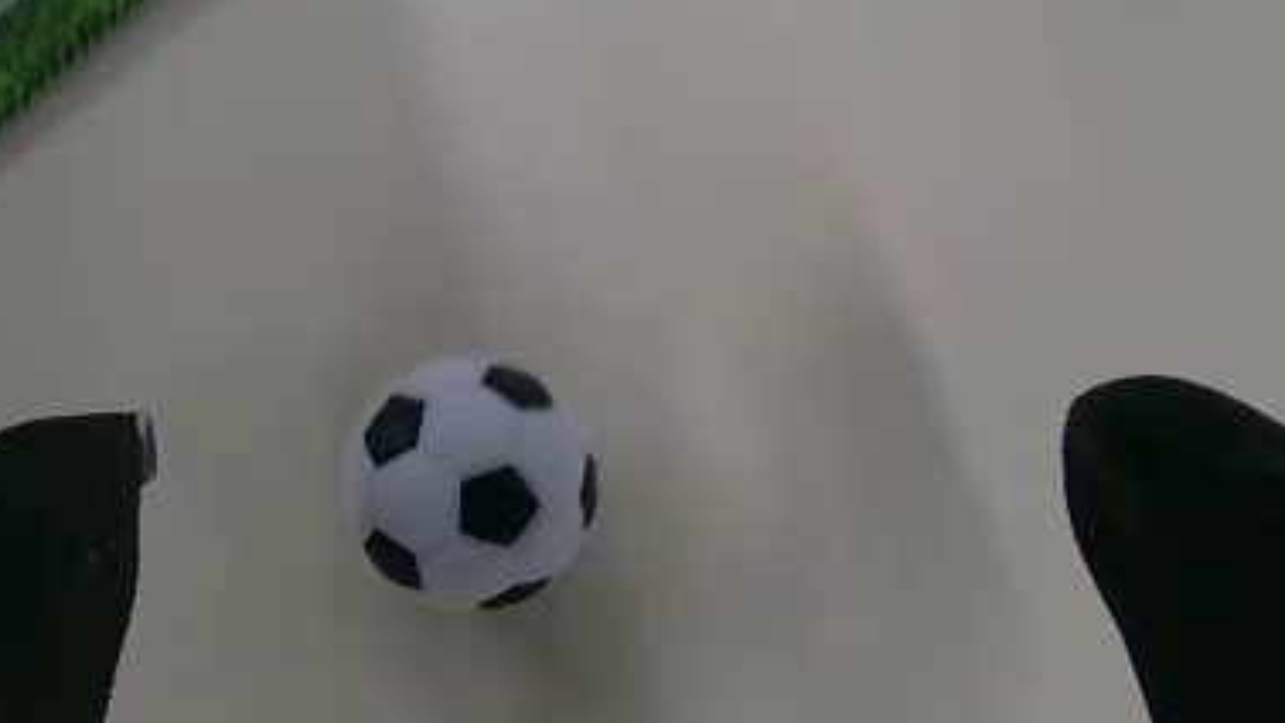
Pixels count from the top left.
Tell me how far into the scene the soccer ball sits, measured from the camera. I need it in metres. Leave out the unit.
0.128
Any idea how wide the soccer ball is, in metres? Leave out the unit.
0.024
